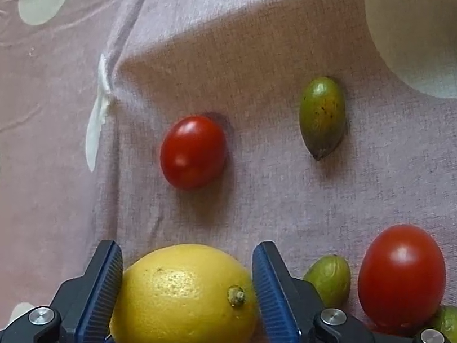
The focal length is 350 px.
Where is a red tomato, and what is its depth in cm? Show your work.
Location: (192, 151)
Edge pixels: (189, 115), (197, 189)
Apparent span = √((197 - 189)² + (189 - 115)²) = 74 px
Actual span ≈ 3.2 cm
Depth = focal length · actual span / apparent span = 350 · 3.2 / 74 = 15.1 cm
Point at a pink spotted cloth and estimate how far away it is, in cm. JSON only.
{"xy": [304, 1], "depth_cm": 12.1}
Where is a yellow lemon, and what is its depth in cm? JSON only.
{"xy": [185, 302], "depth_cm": 10.8}
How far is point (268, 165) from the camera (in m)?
0.144
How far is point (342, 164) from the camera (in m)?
0.125
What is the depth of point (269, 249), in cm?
11.1
